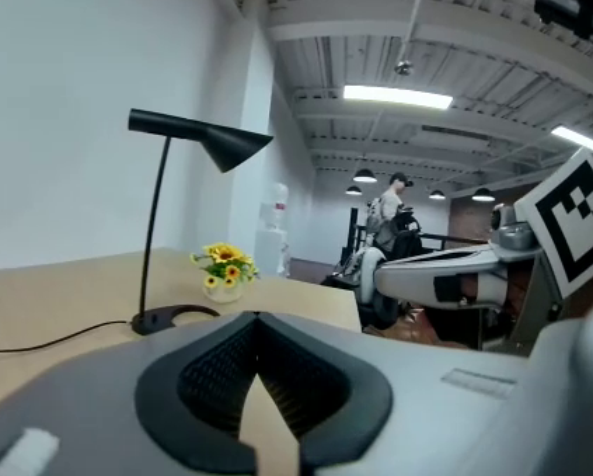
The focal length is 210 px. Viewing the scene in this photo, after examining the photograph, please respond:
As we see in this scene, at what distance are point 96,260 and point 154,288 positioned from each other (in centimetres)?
34.0

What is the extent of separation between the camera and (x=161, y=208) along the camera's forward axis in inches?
37.47

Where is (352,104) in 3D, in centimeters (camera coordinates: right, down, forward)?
(97.5, -208.2, 301.4)

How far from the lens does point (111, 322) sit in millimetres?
329

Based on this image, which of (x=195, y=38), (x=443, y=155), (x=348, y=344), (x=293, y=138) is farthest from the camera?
(x=443, y=155)

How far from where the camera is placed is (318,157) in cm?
489.9

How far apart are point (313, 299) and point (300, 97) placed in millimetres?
3418

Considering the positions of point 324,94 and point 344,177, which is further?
point 344,177

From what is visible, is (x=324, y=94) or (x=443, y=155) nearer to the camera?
(x=324, y=94)

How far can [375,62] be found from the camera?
2094mm

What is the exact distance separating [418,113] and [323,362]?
387.3 centimetres

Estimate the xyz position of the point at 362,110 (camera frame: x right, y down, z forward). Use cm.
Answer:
(112.1, -197.5, 301.4)

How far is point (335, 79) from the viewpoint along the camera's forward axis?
2.536 meters

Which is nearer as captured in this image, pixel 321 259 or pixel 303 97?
pixel 303 97

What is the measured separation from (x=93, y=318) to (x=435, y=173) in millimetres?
6082

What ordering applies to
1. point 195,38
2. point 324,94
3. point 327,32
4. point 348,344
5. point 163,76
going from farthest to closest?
point 324,94
point 327,32
point 195,38
point 163,76
point 348,344

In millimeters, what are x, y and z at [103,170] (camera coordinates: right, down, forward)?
(-743, -246, 581)

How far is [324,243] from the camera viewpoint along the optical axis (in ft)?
16.466

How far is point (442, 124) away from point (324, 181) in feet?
8.800

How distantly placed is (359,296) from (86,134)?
1.762 metres

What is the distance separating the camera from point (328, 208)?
4.949 m

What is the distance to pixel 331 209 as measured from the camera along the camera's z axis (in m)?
4.949

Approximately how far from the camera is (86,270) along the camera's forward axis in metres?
0.498
